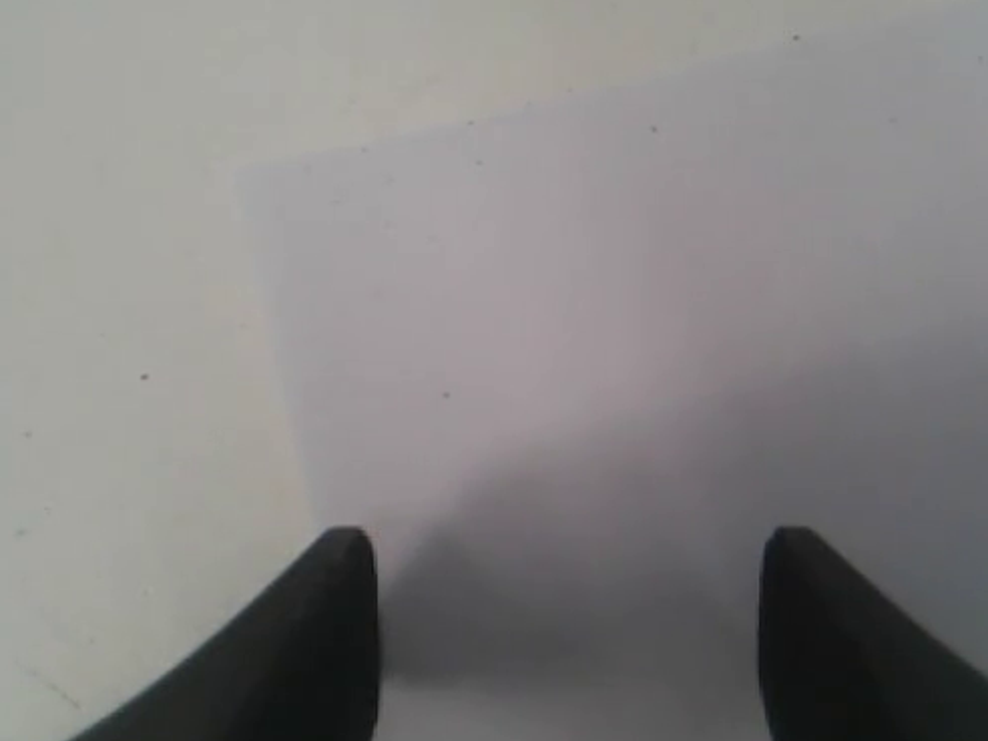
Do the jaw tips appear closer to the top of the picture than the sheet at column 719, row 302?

No

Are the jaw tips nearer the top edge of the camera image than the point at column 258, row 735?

Yes

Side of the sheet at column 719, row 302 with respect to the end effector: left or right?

Right

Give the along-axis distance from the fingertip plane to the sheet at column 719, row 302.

31 mm

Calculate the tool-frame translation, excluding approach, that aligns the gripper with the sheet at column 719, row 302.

Right by 22 mm / up by 28 mm

